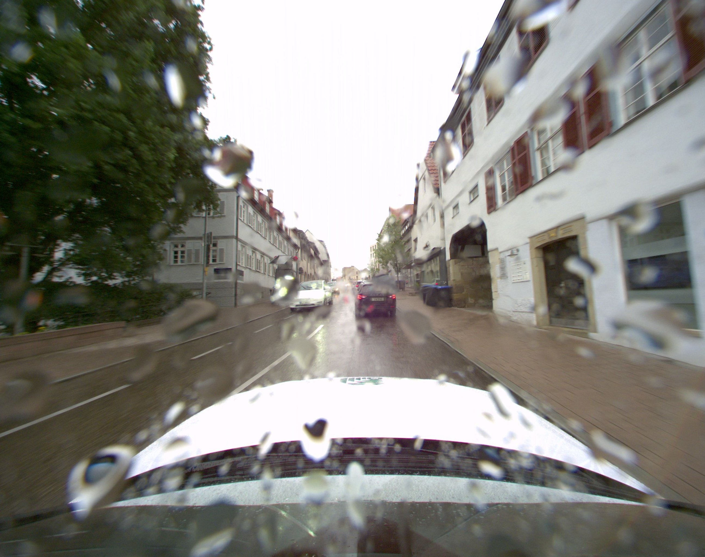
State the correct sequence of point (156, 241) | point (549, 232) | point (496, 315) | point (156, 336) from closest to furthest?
point (549, 232)
point (156, 336)
point (496, 315)
point (156, 241)

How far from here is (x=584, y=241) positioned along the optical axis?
569 cm

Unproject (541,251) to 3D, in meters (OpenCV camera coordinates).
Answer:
(5.06, -0.69, 7.23)

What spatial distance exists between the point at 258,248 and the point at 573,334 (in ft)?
63.3

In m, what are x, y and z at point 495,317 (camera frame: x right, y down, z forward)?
(4.68, 1.35, 8.94)

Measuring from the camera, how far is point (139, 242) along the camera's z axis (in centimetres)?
973

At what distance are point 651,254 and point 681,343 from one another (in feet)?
4.82

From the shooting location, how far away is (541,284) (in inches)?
280

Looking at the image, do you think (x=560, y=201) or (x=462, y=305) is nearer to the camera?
(x=560, y=201)

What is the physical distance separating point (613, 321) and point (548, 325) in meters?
1.83

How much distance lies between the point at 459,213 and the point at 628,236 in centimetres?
723

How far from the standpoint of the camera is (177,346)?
703 cm

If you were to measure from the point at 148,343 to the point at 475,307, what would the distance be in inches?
497

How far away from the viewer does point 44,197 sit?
22.5 feet

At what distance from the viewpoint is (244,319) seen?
1160cm

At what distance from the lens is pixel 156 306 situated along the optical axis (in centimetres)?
1144

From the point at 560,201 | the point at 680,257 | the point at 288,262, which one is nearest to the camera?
the point at 680,257

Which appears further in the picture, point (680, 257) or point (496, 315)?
point (496, 315)

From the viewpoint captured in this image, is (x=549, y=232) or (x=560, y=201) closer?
(x=560, y=201)

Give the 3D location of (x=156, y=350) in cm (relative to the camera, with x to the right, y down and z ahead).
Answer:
(-501, 180, 657)

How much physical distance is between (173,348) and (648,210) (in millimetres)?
11204

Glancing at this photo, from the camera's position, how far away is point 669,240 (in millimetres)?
4153

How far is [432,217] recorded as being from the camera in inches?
640
